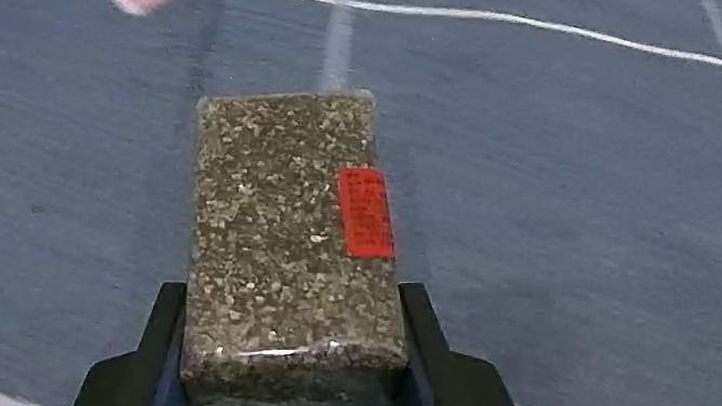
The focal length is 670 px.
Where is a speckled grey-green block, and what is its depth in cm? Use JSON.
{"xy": [291, 324], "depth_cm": 10.2}
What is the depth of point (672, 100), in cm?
16.6
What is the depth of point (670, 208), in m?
0.14
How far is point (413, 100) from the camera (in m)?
0.17
